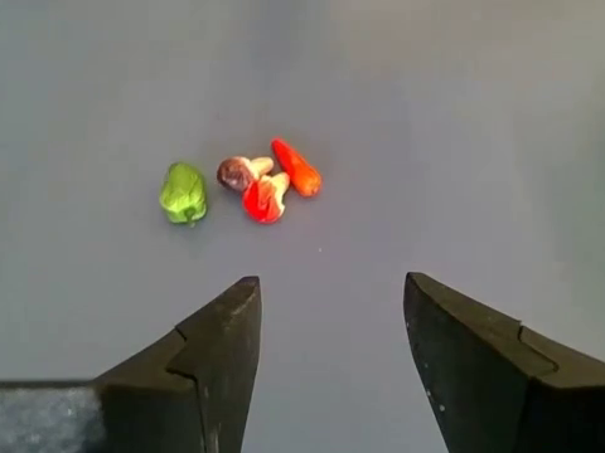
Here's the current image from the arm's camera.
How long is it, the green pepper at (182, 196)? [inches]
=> 1.5 in.
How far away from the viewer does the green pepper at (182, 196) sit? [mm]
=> 240 mm.
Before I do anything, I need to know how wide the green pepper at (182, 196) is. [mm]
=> 26 mm.
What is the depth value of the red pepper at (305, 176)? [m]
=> 0.253 m.
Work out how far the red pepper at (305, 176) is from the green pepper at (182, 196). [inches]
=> 2.9 in.
